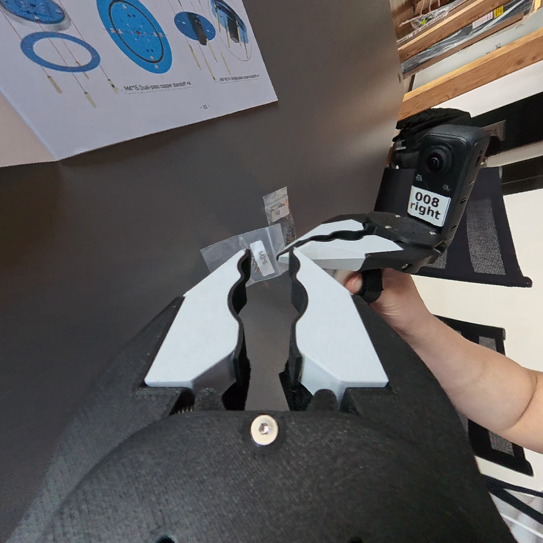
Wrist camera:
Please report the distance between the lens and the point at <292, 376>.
7.9 cm
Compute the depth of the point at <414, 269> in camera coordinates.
18.6 cm
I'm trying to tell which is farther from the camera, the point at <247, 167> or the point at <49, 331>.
the point at <247, 167>
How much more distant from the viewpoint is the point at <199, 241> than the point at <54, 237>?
5.7 cm
